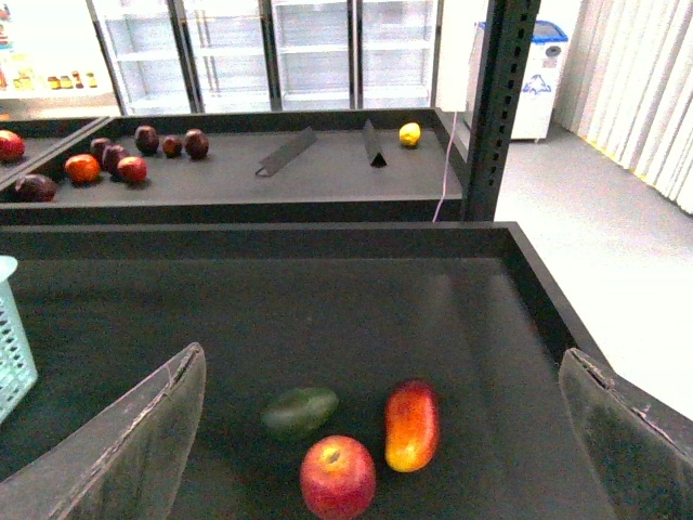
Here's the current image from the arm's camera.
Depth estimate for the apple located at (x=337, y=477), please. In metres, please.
0.433
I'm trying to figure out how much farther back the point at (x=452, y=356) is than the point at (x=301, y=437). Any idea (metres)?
0.129
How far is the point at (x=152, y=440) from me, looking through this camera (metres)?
0.075
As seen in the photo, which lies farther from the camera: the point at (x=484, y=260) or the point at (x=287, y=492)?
point at (x=484, y=260)
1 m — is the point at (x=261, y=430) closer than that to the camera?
Yes.
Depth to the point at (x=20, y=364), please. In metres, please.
0.573
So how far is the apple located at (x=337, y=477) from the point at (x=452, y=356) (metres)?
0.283
